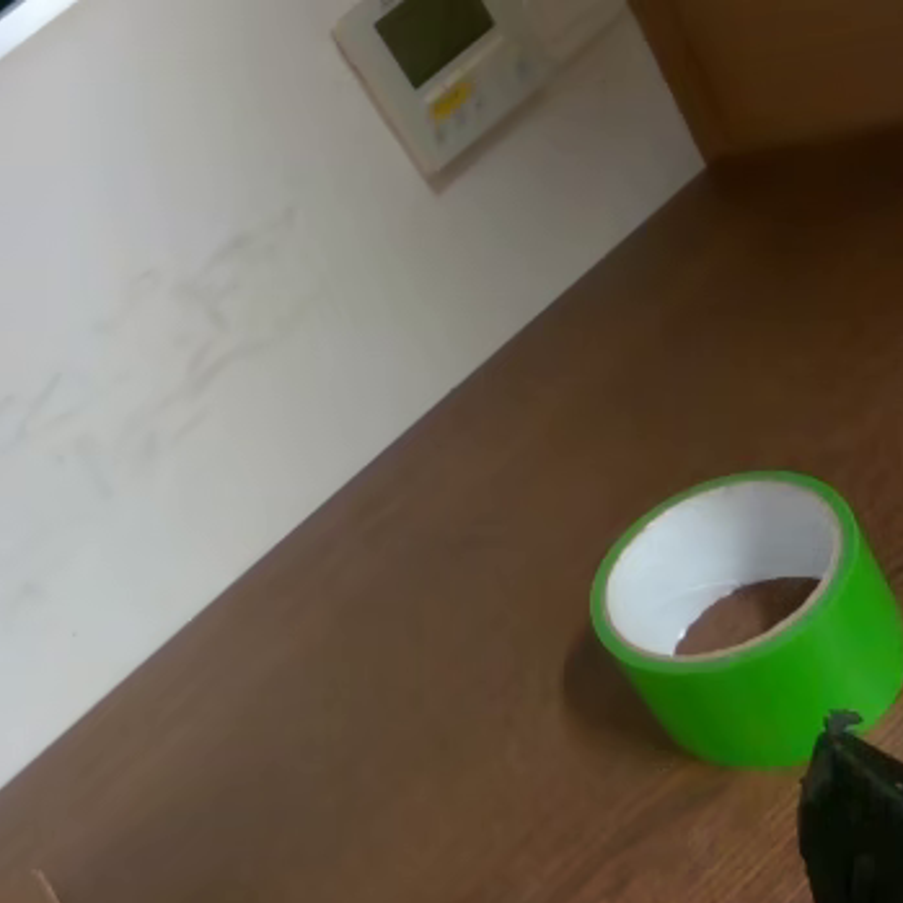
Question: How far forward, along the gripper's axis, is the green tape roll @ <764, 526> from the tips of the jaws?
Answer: about 0.197 m

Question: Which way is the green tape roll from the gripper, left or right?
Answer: right

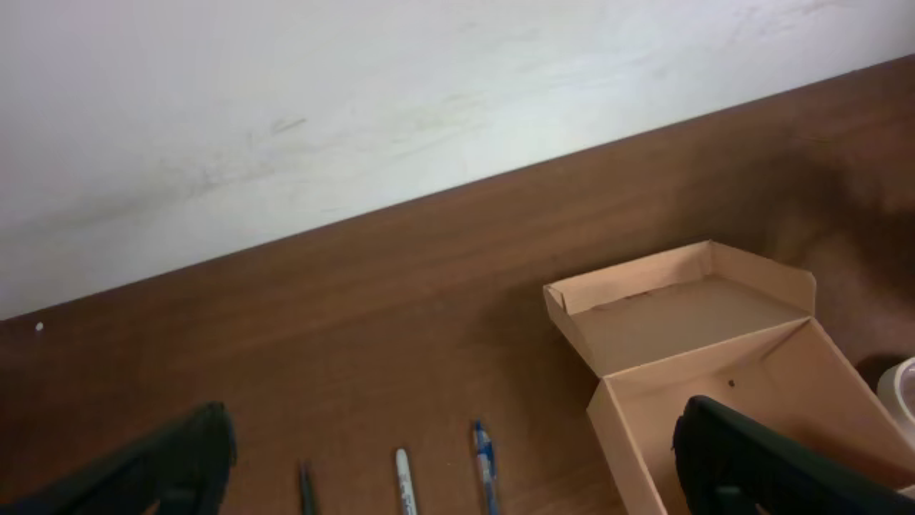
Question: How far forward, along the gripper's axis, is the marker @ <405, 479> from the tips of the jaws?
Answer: about 0.237 m

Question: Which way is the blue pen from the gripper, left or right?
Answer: right

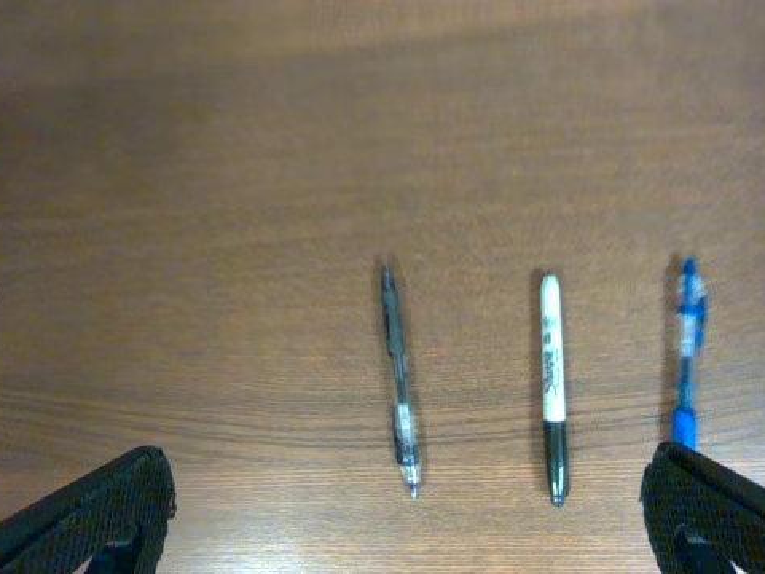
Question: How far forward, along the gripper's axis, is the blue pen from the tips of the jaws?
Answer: about 0.196 m

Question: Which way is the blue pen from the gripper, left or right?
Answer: right

